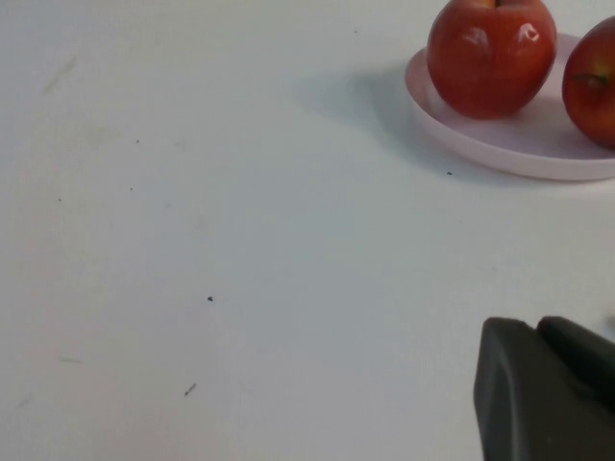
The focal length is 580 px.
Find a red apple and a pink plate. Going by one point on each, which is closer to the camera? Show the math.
Red apple: pixel (588, 86), depth ≈ 33.2 cm
Pink plate: pixel (536, 143), depth ≈ 37.1 cm
Compare the depths: 33.2 < 37.1
Closer: red apple
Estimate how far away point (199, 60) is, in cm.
48.2
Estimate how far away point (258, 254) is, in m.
0.30
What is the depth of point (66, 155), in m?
0.38
